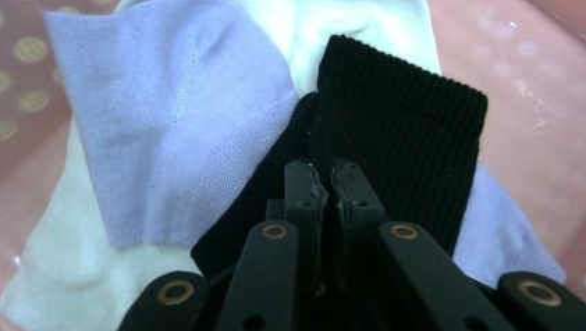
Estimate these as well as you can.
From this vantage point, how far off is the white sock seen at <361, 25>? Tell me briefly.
Depth: 5.3 in.
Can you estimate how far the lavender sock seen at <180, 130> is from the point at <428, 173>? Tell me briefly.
That's roughly 3.5 in.
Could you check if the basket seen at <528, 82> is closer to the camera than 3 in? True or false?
false
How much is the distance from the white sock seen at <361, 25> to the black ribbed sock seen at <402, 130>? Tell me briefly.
Roughly 2.3 in.
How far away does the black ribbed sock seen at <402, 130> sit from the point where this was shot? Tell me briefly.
Roughly 4.1 in.
